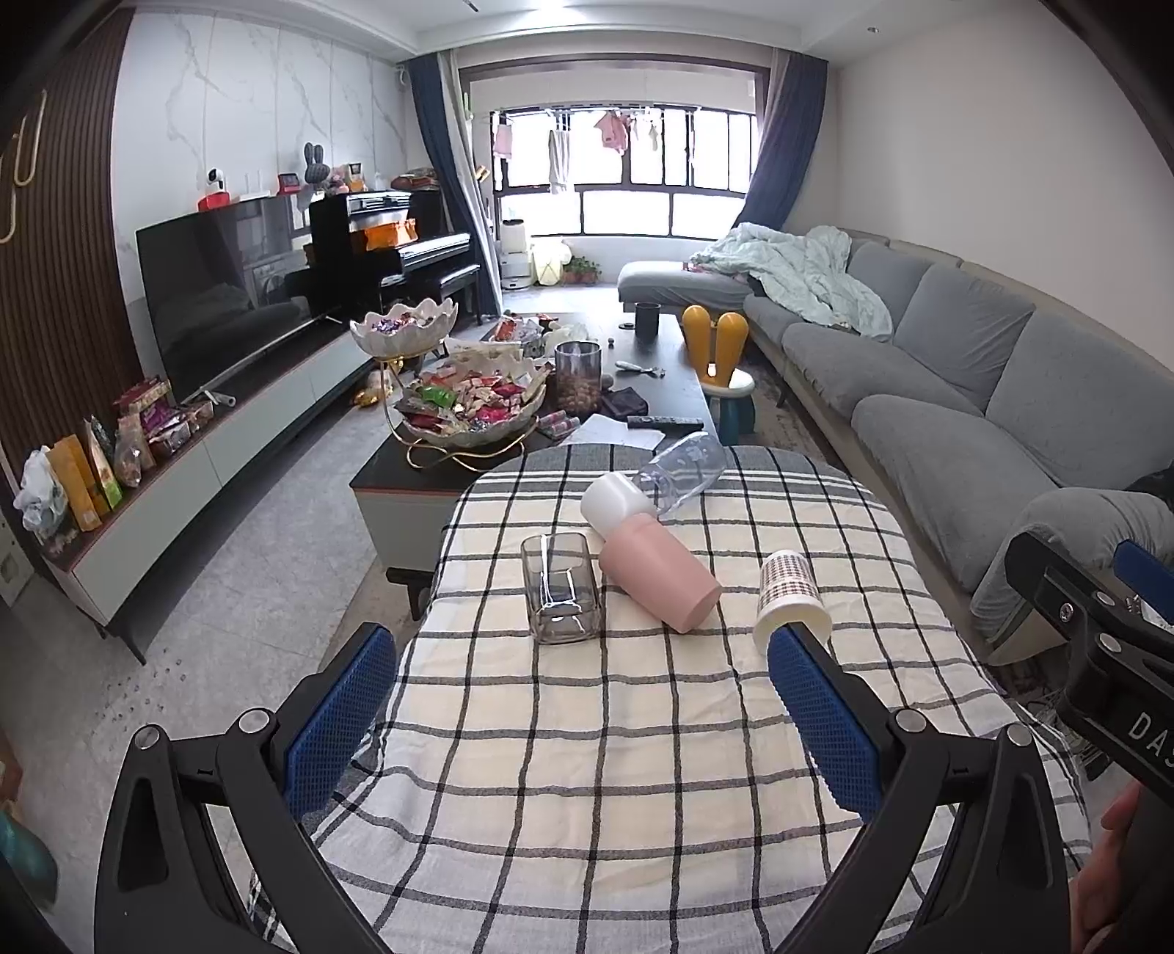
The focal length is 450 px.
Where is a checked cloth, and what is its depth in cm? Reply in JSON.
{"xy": [625, 789], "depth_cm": 28.4}
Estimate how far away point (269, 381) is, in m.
1.418
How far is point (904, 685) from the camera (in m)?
0.325
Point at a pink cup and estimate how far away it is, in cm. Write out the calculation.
Position in the image: (654, 568)
Edges: (634, 599), (684, 546)
Apparent size = √((684 − 634)² + (599 − 546)²) = 73 px
Physical size ≈ 6.6 cm
Depth = focal length × physical size ÷ apparent size = 450 × 6.6 ÷ 73 = 40.7 cm
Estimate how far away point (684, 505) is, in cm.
55.4
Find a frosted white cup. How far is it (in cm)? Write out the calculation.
Position in the image: (613, 498)
Edges: (594, 529), (636, 487)
Apparent size = √((636 − 594)² + (529 − 487)²) = 59 px
Physical size ≈ 6.4 cm
Depth = focal length × physical size ÷ apparent size = 450 × 6.4 ÷ 59 = 48.8 cm
